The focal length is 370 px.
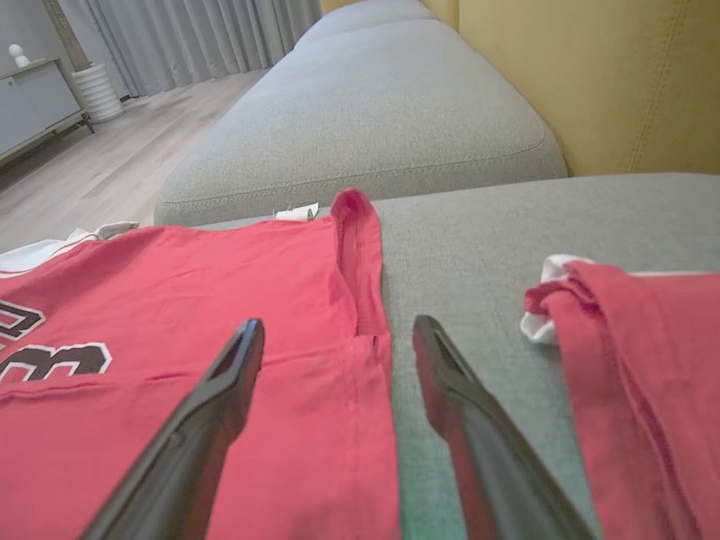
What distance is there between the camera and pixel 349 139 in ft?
1.571

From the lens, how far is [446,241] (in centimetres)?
24.2

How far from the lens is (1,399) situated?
164 mm

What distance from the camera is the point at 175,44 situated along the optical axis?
3147mm

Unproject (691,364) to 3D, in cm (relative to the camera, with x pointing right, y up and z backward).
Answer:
(9.4, -2.7, -10.6)

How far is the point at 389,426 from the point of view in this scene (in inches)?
5.32

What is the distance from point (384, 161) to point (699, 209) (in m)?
0.289

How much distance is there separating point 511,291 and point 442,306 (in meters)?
0.036

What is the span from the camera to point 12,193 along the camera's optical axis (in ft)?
5.897

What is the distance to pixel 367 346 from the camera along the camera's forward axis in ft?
0.540

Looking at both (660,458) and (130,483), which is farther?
(660,458)

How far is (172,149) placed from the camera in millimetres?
1852

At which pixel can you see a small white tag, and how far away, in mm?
[296,214], 295 mm

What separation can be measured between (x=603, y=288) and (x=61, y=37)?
141.49 inches

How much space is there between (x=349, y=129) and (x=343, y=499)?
457mm

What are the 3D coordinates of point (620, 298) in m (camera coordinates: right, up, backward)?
(0.082, -0.009, -0.121)

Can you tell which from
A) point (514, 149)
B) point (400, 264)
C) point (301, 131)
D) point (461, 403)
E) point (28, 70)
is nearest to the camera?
point (461, 403)

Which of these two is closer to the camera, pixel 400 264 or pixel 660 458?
pixel 660 458
